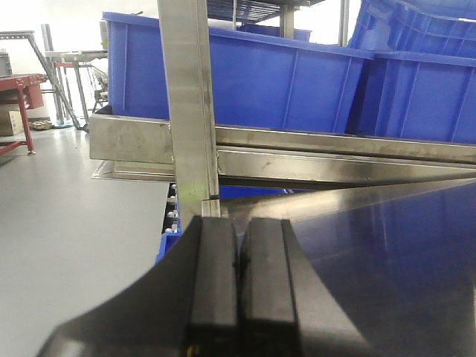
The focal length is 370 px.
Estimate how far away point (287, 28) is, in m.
1.859
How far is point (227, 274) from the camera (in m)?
0.084
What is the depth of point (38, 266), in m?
1.519
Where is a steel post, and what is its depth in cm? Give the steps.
Pixel: (186, 103)
Endpoints: (169, 115), (214, 111)
Span in the image = sqrt((214 - 169)^2 + (115 - 111)^2) = 45 px
Physical span ≈ 5.9 cm
Distance from the camera = focal length * physical span / span in the image = 370 * 5.9 / 45 = 48.5 cm
